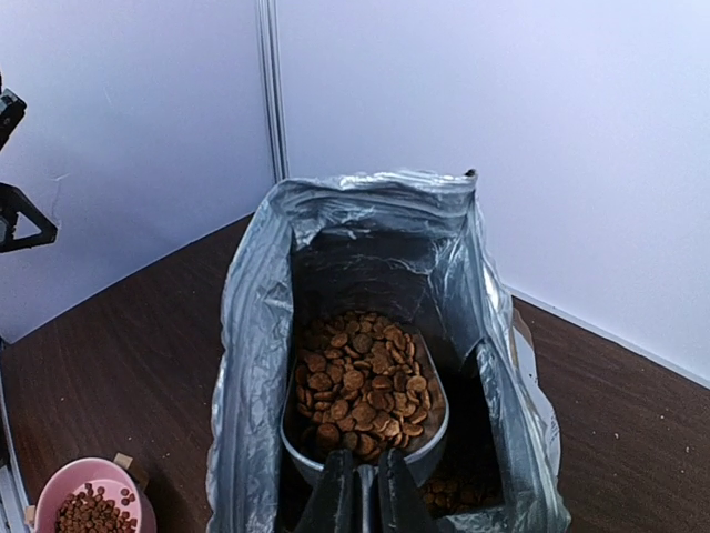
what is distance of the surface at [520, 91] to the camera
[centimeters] Depth: 45 centimeters.
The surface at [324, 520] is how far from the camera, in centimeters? The camera is 6 centimeters from the surface at [324, 520].
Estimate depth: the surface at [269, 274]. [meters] Looks like 0.14 meters.
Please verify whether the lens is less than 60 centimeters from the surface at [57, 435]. yes
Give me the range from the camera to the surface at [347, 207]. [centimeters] The depth is 16 centimeters.
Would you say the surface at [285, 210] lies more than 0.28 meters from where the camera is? no
